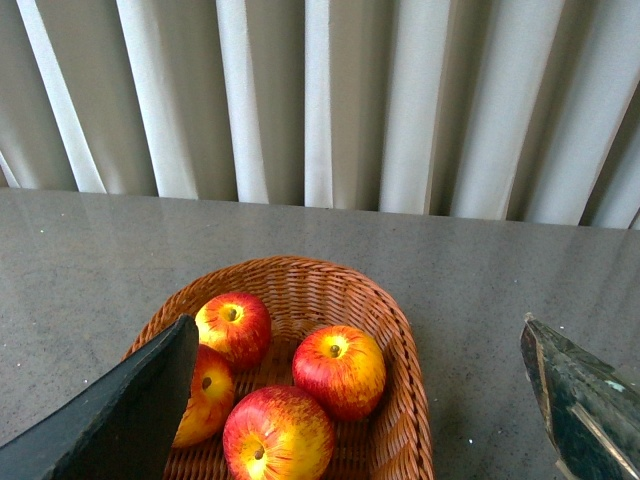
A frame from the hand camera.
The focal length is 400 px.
Between the surface at (501, 158) and the surface at (33, 205), the distance is 80 cm.
The straight-line distance between the surface at (397, 263) and the surface at (330, 26) is 33 cm.
In the depth comparison of the surface at (33, 205) and the surface at (501, 158), the closer one is the surface at (501, 158).
Of the surface at (243, 146) and the surface at (330, 26), the shallower in depth is the surface at (330, 26).
